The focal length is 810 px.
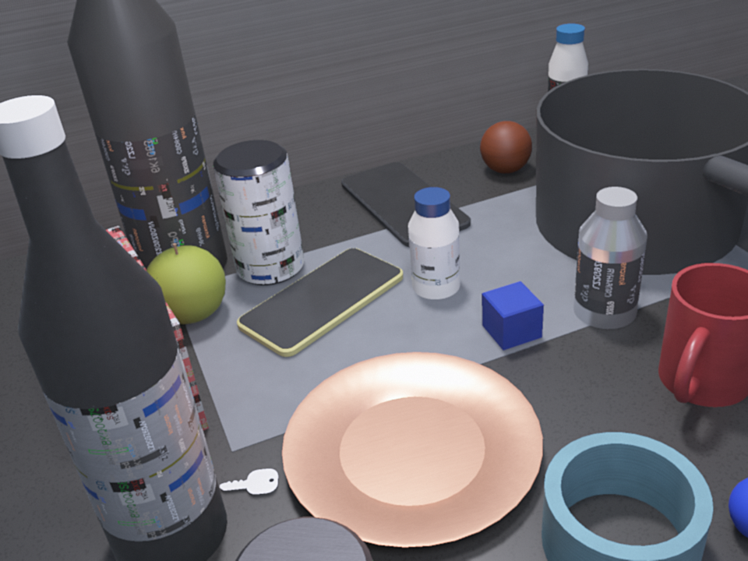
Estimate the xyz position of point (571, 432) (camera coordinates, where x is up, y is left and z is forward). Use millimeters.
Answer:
(-109, -142, 582)

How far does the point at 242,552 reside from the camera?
481 mm

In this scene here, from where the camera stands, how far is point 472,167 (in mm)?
919

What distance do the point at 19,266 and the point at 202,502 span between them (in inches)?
17.44

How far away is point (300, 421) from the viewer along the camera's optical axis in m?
0.594

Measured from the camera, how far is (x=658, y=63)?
4.396 ft

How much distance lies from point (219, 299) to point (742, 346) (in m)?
0.418

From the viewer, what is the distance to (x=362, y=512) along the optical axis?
1.726 feet

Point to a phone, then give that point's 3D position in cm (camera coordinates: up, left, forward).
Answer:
[319, 301], at (-1.9, 4.9, 72.1)

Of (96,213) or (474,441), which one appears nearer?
(474,441)

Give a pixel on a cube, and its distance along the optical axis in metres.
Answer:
(512, 315), 0.640 metres

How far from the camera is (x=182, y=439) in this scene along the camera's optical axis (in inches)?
18.37

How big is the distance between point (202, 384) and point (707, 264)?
0.401 meters

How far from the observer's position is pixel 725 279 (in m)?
0.599

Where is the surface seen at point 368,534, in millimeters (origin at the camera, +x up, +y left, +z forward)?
(-159, 4, 508)

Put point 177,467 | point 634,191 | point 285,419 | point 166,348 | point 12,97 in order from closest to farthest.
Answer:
point 166,348 < point 177,467 < point 285,419 < point 634,191 < point 12,97

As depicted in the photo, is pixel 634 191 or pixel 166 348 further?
pixel 634 191

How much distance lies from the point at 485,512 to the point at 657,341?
23.2cm

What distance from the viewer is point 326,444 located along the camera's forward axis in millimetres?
581
